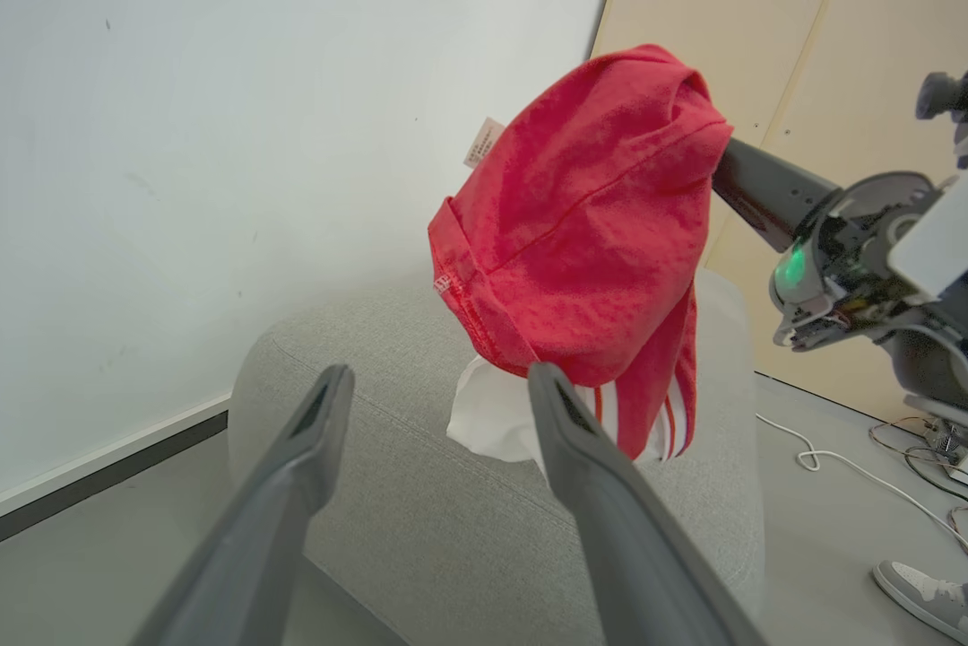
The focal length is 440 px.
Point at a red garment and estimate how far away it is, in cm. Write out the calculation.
Location: (570, 227)
Opposite edges: (430, 224), (699, 258)
Size in pixels = sqrt((699 - 430)**2 + (258 - 224)**2) = 271 px
Actual size ~ 12.2 cm
Distance = focal length * actual size / size in pixels = 440 * 12.2 / 271 = 19.8 cm
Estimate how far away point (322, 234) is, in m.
0.822
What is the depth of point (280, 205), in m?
0.716
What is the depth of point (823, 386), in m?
1.446
